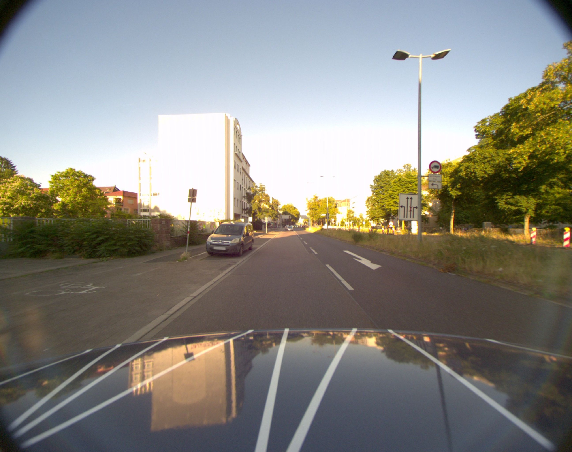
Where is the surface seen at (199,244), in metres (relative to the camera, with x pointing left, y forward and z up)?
(6.48, 14.83, -1.19)

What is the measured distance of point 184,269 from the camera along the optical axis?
7.55 m

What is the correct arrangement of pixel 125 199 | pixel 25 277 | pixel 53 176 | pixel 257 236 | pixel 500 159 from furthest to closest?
pixel 125 199, pixel 53 176, pixel 257 236, pixel 500 159, pixel 25 277

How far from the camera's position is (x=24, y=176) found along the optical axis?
146 feet

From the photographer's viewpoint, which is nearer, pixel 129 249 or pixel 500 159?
pixel 129 249

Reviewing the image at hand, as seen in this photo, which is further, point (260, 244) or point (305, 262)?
point (260, 244)

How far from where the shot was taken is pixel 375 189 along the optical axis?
190 ft

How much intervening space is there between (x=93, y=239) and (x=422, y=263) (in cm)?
1302

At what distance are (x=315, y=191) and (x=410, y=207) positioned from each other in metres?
41.2

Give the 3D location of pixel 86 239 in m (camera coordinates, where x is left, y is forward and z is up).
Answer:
(8.35, 8.37, -0.48)

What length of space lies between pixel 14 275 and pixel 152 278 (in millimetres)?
4076

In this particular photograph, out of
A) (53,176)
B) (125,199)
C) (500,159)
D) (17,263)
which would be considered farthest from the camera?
(125,199)

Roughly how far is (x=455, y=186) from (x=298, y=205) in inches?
1401

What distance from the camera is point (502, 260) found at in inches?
231

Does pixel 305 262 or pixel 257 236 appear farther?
pixel 257 236

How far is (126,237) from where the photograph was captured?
342 inches

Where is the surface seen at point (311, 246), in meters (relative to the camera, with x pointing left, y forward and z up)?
(-1.86, 15.00, -1.36)

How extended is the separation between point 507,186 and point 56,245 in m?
35.3

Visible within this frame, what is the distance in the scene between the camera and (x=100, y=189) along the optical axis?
4419cm

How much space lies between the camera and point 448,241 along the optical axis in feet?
24.7

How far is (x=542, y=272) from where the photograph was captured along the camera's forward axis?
5.33 m

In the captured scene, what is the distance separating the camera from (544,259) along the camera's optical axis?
18.9 feet

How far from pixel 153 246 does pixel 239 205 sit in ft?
109
